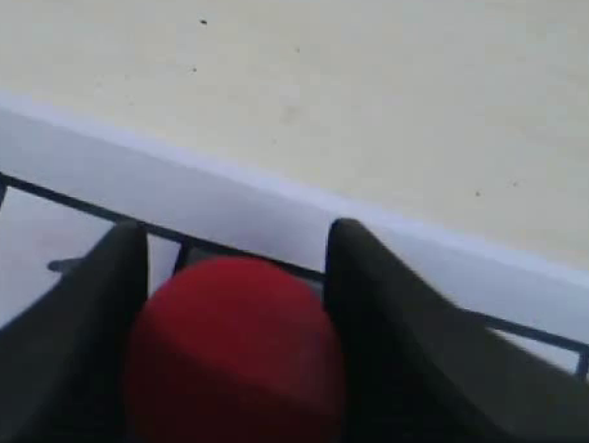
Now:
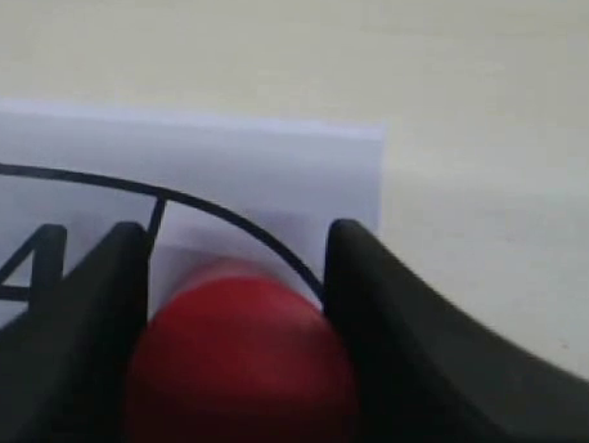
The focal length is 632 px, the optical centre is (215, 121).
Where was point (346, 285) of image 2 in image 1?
on the gripper
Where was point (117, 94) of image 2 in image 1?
out of view
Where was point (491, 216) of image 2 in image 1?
out of view
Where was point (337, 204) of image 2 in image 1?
out of view
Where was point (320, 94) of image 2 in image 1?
out of view
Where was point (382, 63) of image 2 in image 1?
out of view
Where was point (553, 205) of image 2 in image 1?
out of view
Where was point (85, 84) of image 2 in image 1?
out of view
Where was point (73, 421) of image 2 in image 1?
on the gripper
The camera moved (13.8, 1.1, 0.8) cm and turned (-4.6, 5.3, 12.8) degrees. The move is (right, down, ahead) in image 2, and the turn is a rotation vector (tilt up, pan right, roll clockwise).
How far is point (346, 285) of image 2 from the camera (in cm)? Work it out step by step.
Same point in image 1: it moves with the camera, so can't triangulate
Depth by eye ~ 10.1 cm
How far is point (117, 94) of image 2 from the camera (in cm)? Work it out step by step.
Same point in image 1: out of view, so can't triangulate
Depth by eye ~ 14.7 cm
